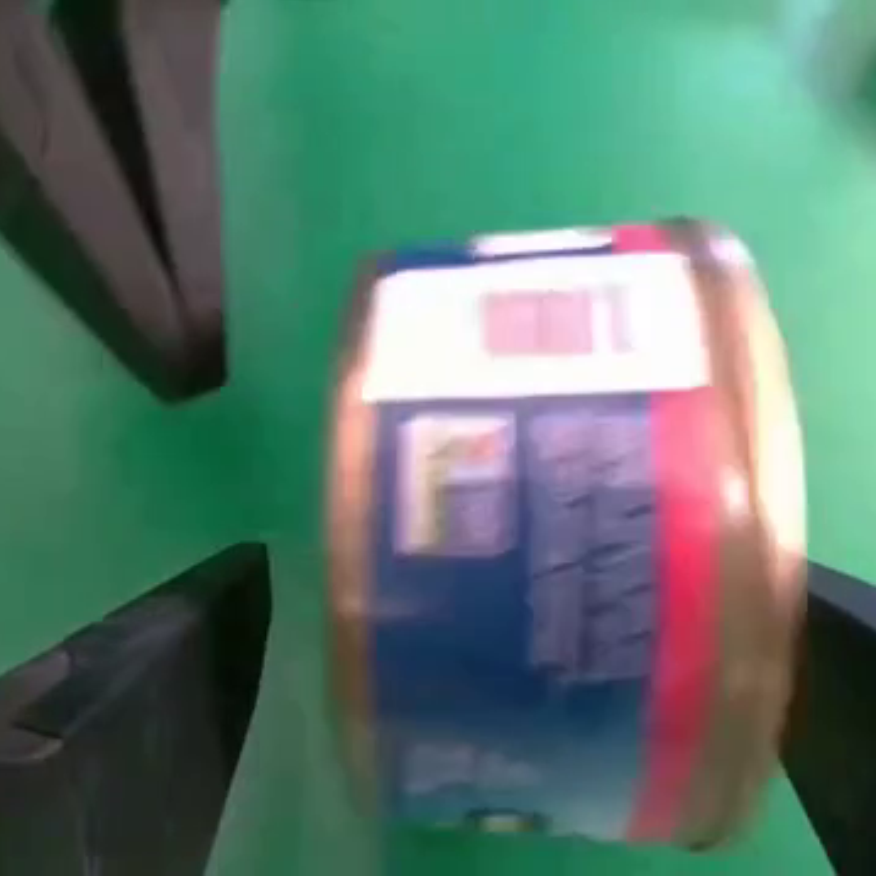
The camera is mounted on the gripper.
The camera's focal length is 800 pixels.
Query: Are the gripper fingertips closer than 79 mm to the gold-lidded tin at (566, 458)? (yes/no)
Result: Yes.
